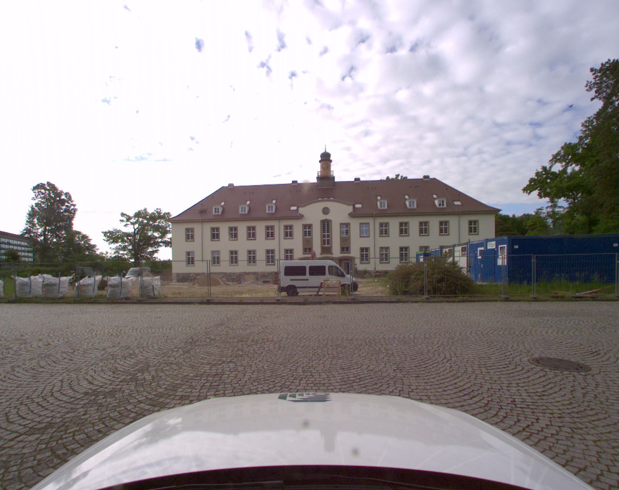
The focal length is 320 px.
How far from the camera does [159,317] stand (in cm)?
1025

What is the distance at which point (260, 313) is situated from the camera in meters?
11.0

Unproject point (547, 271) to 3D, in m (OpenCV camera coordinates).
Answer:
(12.81, 1.44, 17.58)

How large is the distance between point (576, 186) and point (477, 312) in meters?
59.1

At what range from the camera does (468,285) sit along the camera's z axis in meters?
15.8

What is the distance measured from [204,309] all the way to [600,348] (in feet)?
37.4

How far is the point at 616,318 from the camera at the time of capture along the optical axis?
892cm

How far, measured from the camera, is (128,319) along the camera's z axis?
9983mm

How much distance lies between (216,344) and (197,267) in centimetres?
4701

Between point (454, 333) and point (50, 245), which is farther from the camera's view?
point (50, 245)

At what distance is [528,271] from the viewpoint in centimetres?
1774

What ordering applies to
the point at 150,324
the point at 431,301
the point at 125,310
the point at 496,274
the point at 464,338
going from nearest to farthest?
the point at 464,338 < the point at 150,324 < the point at 125,310 < the point at 431,301 < the point at 496,274

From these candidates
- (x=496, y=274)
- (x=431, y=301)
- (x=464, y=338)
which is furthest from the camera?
(x=496, y=274)

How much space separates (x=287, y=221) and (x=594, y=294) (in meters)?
39.3

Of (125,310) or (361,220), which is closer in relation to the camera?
(125,310)

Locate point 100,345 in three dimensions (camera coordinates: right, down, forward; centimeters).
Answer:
(-446, 211, 646)

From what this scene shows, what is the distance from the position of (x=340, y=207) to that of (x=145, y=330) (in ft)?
143

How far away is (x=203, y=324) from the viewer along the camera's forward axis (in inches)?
340

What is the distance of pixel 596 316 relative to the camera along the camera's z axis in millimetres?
9311

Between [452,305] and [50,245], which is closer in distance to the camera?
[452,305]

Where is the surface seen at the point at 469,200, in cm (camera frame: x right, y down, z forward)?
(2463, -676, 5095)

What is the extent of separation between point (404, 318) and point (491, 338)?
9.55 ft

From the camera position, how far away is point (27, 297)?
55.2ft
